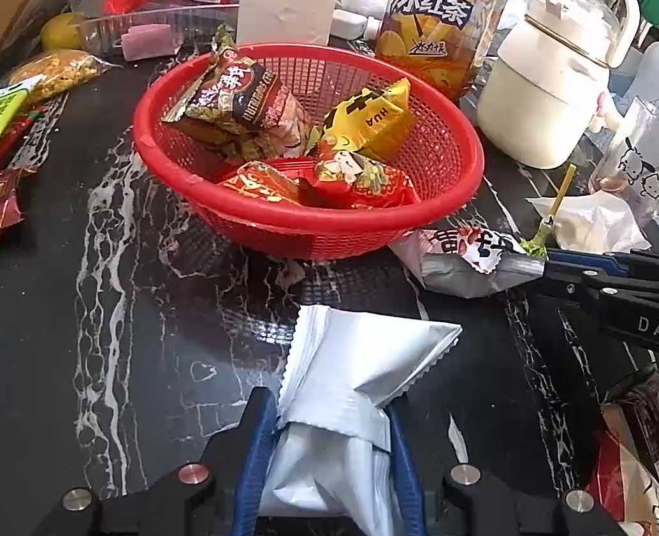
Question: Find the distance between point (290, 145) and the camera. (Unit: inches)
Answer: 8.2

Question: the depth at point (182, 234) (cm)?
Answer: 19.3

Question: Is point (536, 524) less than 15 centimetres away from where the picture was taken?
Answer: Yes.

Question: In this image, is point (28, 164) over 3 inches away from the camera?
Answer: Yes.

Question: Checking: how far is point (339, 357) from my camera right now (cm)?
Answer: 10.3

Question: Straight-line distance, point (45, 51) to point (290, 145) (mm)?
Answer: 319

